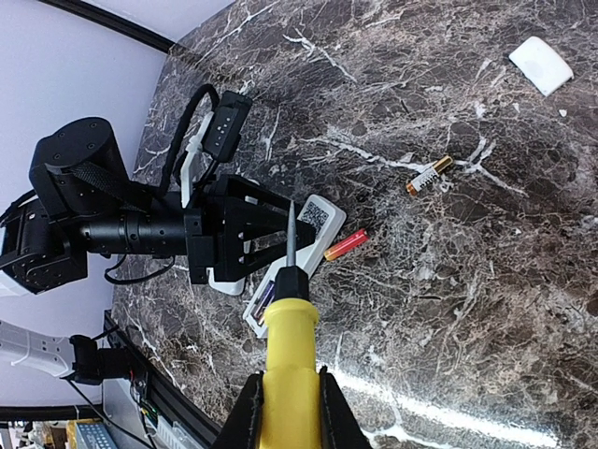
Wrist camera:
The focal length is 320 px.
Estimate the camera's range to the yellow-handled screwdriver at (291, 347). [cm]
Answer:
roughly 9.0 centimetres
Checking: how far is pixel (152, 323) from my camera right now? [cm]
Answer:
roughly 50.6 centimetres
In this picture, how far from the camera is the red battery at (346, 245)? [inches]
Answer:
roughly 10.5 inches
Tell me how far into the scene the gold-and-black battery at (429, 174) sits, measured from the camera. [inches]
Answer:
roughly 8.9 inches
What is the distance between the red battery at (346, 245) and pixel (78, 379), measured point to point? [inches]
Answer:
roughly 20.2 inches
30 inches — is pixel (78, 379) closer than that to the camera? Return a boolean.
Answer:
true
